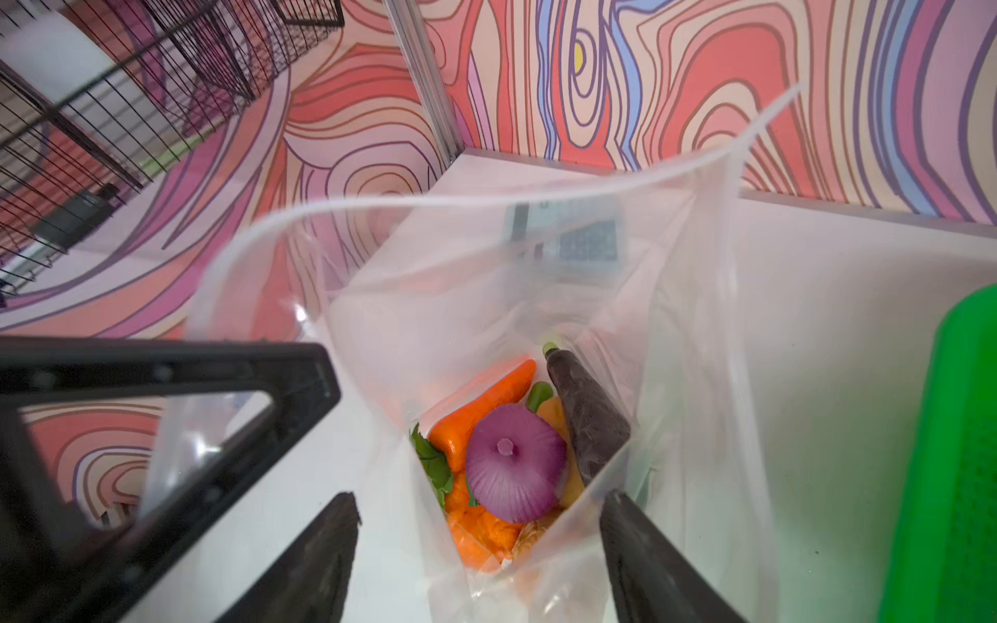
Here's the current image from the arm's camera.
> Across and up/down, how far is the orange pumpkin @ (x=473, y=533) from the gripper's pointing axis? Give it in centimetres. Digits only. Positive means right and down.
[-0.1, 17.2]
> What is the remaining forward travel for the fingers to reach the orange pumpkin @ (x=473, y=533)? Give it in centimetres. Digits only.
10.2
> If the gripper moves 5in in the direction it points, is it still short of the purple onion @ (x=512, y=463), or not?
No
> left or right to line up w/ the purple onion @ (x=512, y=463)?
right
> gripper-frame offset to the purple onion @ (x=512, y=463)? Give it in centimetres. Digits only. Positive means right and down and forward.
[2.5, 10.2, 10.1]
